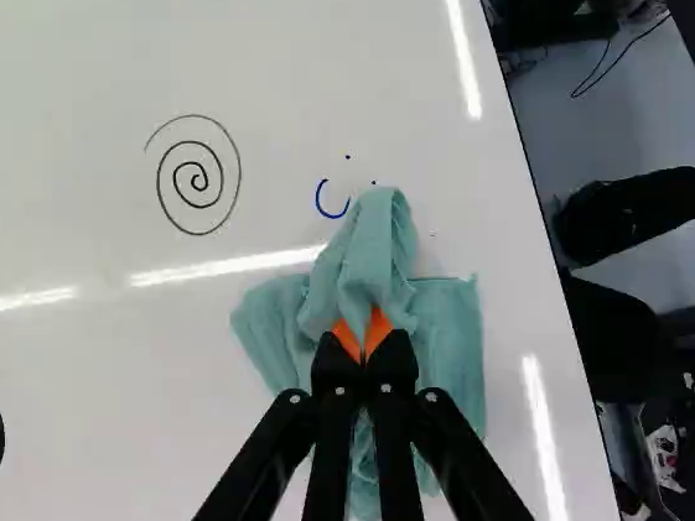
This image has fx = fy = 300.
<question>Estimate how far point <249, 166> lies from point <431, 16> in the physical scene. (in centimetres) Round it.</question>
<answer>21 centimetres</answer>
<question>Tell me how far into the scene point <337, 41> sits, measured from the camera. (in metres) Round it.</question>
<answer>0.26 metres</answer>
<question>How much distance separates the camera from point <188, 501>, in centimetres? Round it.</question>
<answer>21 centimetres</answer>
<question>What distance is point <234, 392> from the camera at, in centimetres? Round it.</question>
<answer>22 centimetres</answer>
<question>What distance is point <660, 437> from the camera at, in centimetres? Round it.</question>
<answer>77 centimetres</answer>
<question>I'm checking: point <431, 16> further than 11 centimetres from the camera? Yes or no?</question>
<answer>yes</answer>
